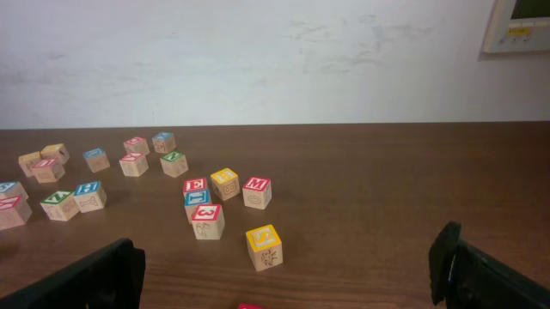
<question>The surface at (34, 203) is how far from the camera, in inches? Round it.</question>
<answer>It's roughly 17 in from the lens.</answer>
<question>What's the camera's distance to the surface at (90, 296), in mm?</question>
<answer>About 69 mm.</answer>
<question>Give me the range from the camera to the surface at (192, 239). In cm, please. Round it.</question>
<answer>Around 34 cm.</answer>
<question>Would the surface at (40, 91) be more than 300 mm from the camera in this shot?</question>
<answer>yes</answer>
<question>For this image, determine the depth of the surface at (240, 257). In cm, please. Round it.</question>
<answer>Maybe 31 cm.</answer>
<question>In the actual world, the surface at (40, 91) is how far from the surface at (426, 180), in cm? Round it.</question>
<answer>About 83 cm, straight-line.</answer>
